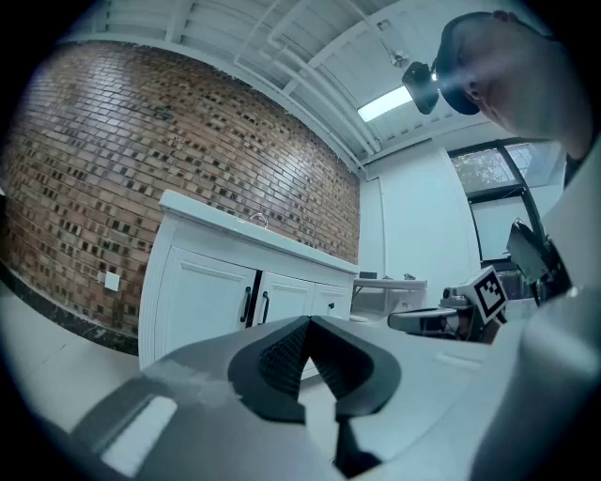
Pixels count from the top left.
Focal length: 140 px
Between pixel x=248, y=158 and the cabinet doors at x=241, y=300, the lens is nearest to the cabinet doors at x=241, y=300.
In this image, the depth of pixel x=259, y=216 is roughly 100 cm.
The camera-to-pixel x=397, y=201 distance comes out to 161 cm.
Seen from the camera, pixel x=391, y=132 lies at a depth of 167 cm.
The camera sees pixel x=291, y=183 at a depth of 121 cm.
